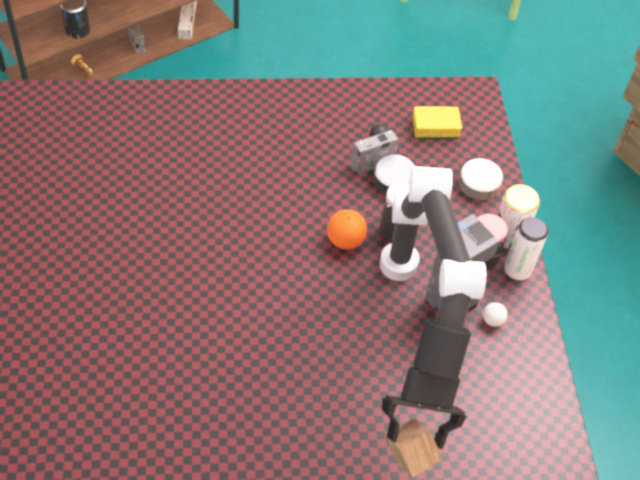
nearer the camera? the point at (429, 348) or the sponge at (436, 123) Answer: The point at (429, 348).
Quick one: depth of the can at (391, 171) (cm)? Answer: 197 centimeters.
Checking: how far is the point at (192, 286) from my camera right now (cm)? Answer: 182 centimeters.
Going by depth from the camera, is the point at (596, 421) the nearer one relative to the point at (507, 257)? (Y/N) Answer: N.
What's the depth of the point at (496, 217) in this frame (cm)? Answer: 184 centimeters.
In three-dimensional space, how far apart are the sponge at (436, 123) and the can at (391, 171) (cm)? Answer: 17 centimeters.
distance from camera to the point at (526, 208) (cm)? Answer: 183 centimeters.
